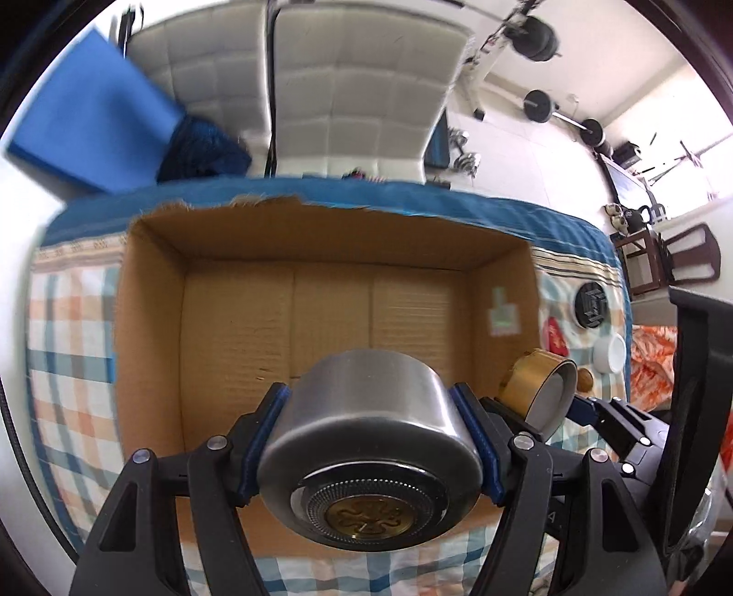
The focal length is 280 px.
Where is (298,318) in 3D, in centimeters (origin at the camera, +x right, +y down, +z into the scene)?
(-6.7, 0.7, 26.7)

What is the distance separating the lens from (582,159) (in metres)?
1.59

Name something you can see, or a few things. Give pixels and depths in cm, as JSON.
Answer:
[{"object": "open cardboard box", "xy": [320, 316], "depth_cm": 27.2}, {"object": "round steel tin", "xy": [366, 440], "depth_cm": 6.6}]

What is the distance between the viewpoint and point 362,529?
0.07m

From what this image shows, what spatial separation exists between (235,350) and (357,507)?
0.22 m

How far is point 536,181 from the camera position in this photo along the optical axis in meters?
1.37

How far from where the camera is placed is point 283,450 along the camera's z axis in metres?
0.07

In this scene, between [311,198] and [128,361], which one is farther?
[311,198]

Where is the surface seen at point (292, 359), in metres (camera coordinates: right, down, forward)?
(-0.072, 0.046, 0.262)

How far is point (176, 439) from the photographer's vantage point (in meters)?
0.21

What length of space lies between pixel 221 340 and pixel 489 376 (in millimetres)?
272

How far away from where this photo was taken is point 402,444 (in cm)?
6.6

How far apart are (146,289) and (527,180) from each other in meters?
1.80

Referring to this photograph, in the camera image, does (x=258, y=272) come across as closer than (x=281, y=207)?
No

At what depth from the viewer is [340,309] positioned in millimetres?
277

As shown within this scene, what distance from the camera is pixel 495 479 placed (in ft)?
0.21

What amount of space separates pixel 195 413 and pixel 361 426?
0.25 metres

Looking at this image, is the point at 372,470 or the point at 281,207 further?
the point at 281,207
